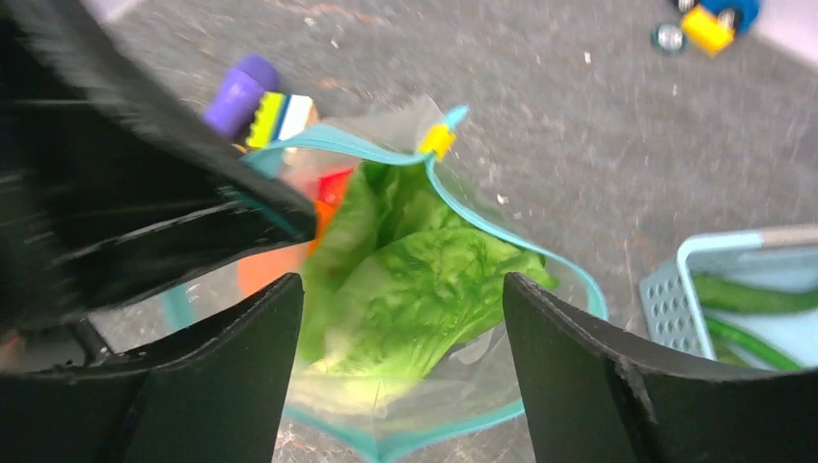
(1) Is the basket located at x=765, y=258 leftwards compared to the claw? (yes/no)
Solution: No.
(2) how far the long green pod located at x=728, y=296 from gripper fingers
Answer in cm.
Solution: 33.2cm.
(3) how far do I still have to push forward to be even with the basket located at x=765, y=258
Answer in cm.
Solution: 11.1cm.
